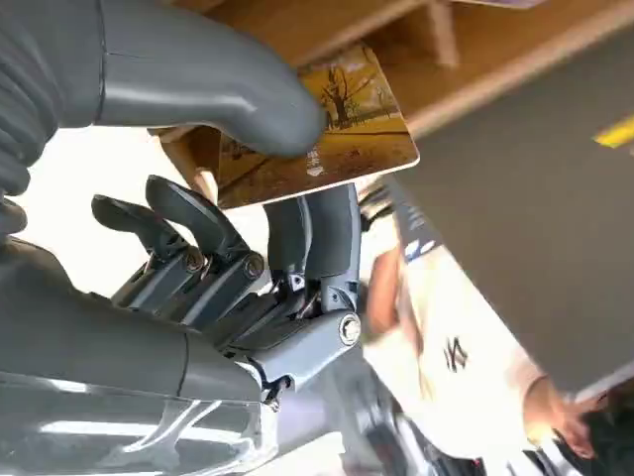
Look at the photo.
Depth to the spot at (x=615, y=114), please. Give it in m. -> 0.339 m or so.
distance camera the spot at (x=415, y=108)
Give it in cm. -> I'd estimate 15.7 cm.
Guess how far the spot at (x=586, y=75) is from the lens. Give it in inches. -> About 15.0 in from the camera.
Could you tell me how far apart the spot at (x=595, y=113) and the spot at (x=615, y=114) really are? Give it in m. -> Approximately 0.014 m.
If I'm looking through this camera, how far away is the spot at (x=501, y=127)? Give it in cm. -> Approximately 38.3 cm.
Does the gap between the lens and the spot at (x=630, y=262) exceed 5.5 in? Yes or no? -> yes
